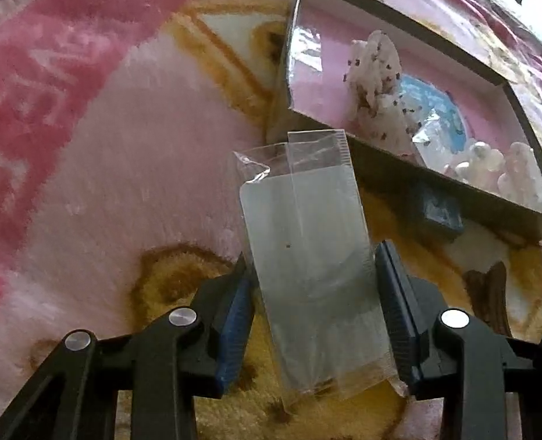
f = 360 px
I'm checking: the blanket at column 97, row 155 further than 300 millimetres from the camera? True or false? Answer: False.
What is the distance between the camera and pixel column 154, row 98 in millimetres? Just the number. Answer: 203
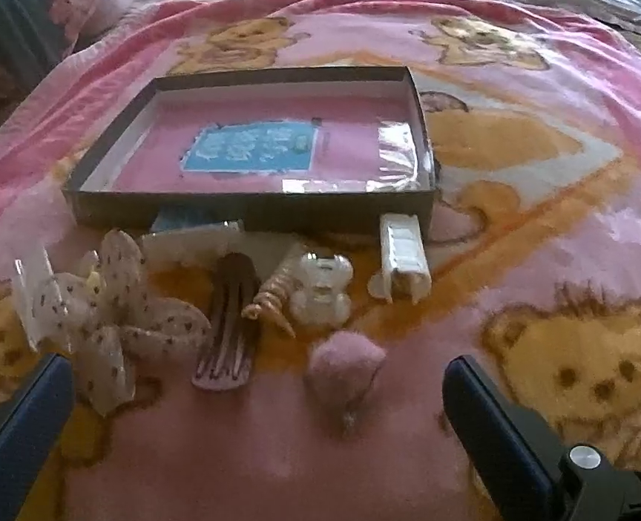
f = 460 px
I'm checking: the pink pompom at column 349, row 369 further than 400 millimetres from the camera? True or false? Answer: False.
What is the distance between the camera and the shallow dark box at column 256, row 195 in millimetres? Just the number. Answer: 317
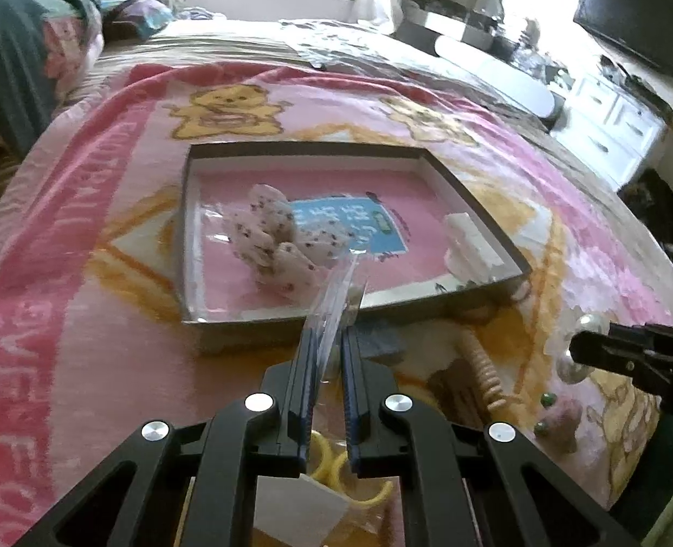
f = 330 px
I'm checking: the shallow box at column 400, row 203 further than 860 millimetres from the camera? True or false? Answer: False.
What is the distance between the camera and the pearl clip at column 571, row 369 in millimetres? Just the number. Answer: 153
